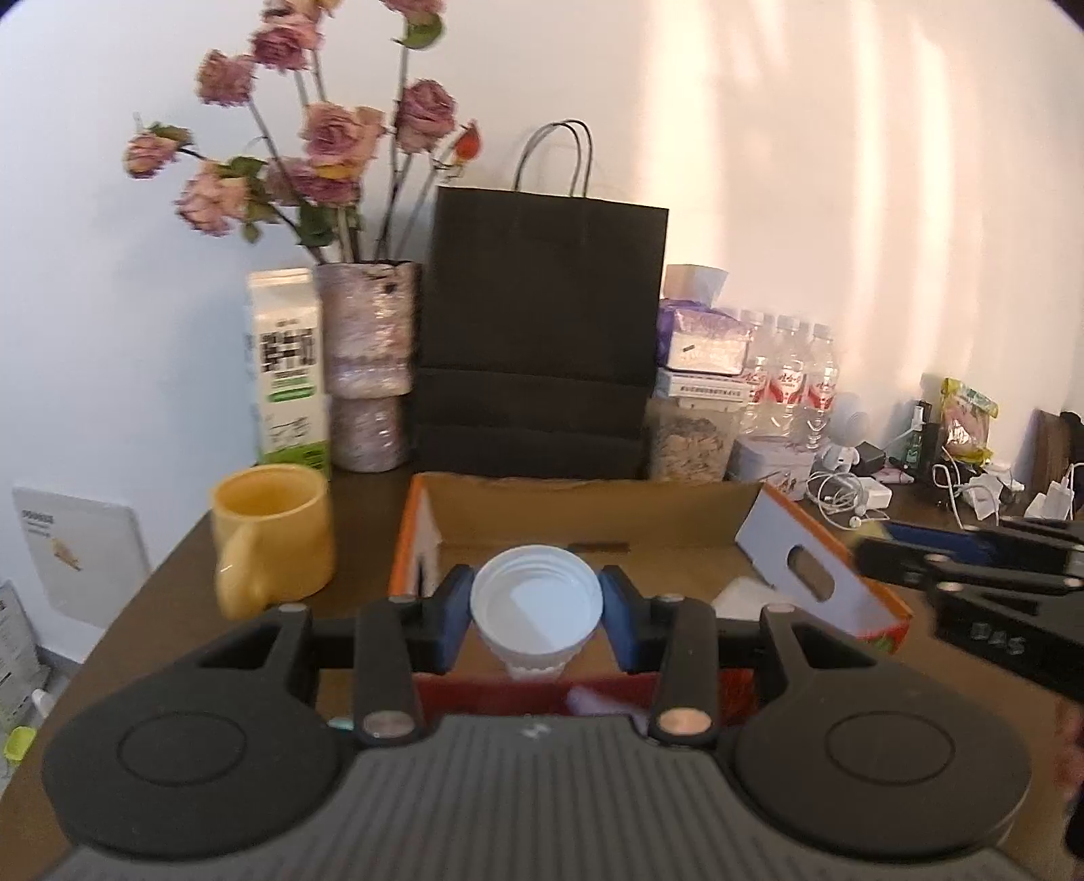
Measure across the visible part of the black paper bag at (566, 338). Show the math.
Actual span: about 26.1 cm
Edge pixels: (418, 328), (656, 345)
Apparent span = sqrt((656 - 418)^2 + (345 - 328)^2) = 239 px
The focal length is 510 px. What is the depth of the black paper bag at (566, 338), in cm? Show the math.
Depth = focal length * actual span / apparent span = 510 * 26.1 / 239 = 55.7 cm
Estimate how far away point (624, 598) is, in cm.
11.6
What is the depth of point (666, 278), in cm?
62.1
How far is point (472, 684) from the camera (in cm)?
21.2
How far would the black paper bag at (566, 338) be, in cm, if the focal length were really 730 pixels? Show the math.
Depth = focal length * actual span / apparent span = 730 * 26.1 / 239 = 79.7 cm
